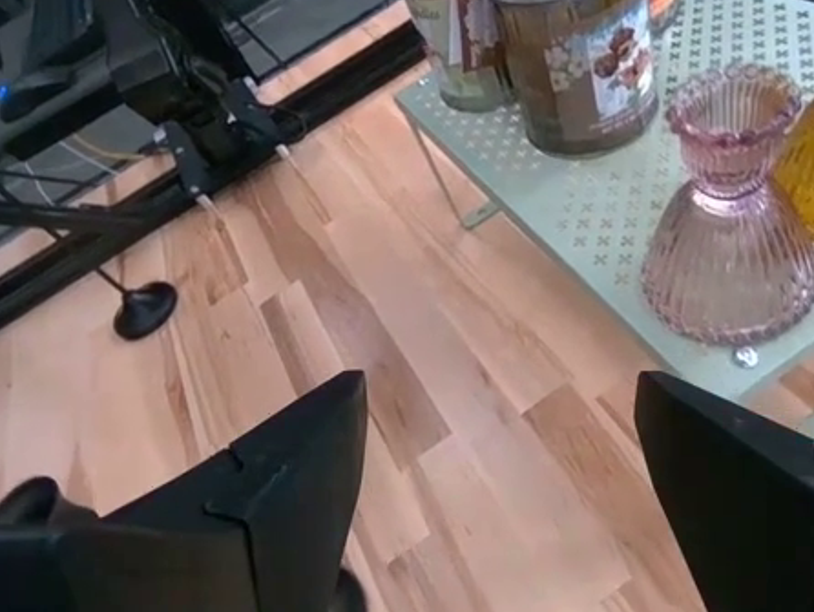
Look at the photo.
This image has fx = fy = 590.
**Question:** Along the approach axis only, how far from the fingertips to the rack at column 628, row 209?
(A) 0.122m
(B) 0.189m
**Answer:** B

**Question:** Where does the silver metal cups at column 564, row 44 sit relative to the end effector, in its frame, along all three axes?
(A) right by 0.039m, up by 0.066m and forward by 0.200m
(B) right by 0.039m, down by 0.066m and forward by 0.200m
(C) left by 0.039m, down by 0.066m and forward by 0.200m
(D) left by 0.039m, up by 0.066m and forward by 0.200m
**Answer:** A

**Question:** Left or right: which way must the jaws travel to line up with the rack at column 628, row 209?
(A) left
(B) right
**Answer:** B

